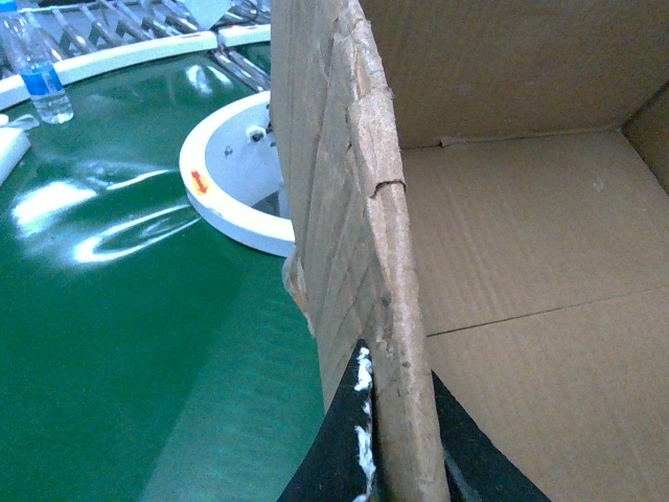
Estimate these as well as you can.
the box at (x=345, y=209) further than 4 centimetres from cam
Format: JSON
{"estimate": true}
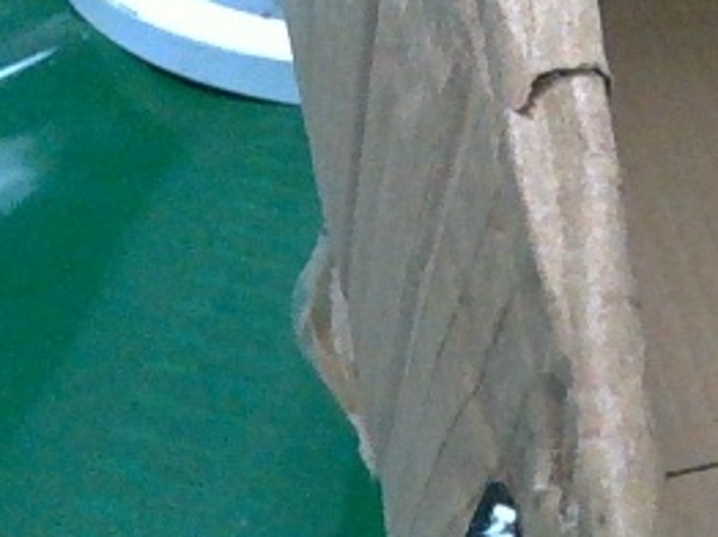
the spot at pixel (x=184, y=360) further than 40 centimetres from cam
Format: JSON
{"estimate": true}
